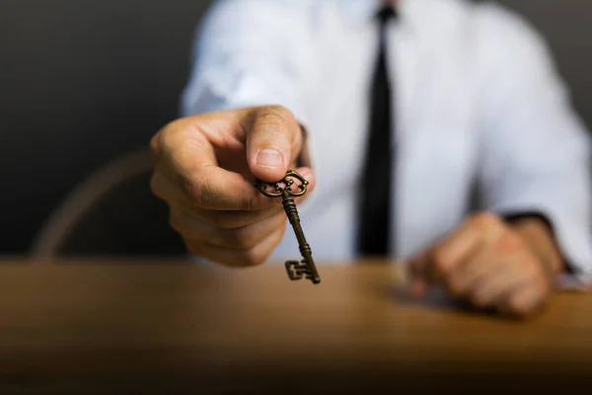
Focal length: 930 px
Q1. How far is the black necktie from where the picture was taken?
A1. ~4.4 ft

